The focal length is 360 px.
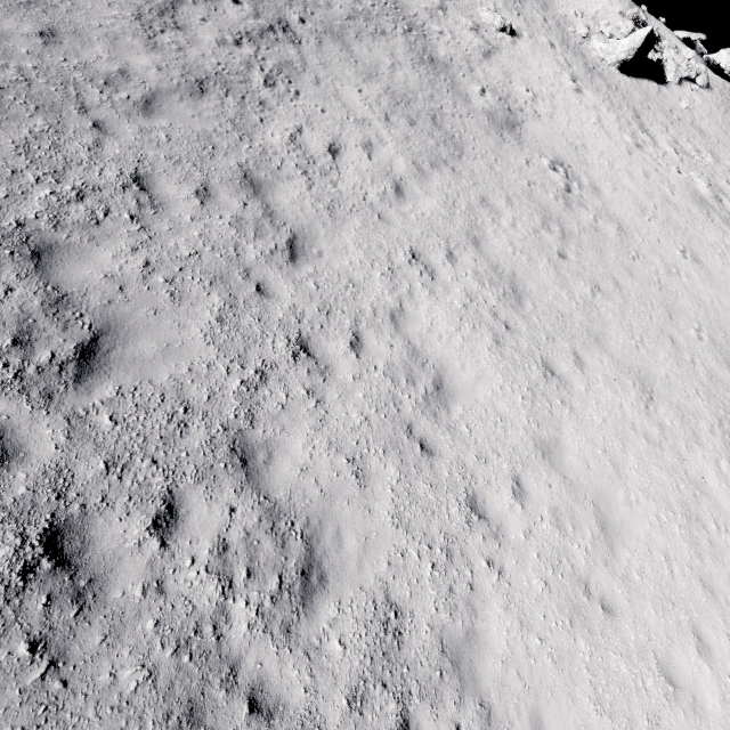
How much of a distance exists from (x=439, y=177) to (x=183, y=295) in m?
8.63

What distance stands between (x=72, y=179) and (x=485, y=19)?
23.6 metres

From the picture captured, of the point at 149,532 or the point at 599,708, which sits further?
the point at 599,708

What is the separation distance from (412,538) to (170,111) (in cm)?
952

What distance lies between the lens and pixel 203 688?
3971mm

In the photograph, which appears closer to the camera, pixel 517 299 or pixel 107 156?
pixel 107 156

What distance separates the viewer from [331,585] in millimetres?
4977

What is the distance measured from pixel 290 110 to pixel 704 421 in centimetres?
1356

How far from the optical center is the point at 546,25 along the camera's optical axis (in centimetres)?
2302

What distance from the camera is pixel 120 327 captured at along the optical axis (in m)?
5.24

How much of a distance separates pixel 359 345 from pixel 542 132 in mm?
14693

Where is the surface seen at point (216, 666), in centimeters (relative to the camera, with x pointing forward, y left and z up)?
(411, 167, -339)

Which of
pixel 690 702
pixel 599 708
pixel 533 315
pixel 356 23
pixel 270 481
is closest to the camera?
pixel 270 481

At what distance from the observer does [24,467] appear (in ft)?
13.4

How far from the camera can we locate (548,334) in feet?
30.6

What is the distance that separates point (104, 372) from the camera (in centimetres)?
489

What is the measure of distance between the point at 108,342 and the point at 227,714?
4731mm

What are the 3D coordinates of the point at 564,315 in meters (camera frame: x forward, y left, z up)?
(9.88, -5.38, 1.34)

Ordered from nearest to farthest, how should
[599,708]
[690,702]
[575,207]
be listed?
[599,708] < [690,702] < [575,207]

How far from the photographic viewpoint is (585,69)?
2234cm

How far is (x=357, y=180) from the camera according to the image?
31.0 feet

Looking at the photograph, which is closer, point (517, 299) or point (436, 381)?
point (436, 381)

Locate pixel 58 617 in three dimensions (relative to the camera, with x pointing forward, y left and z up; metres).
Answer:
(3.69, 3.09, -2.55)
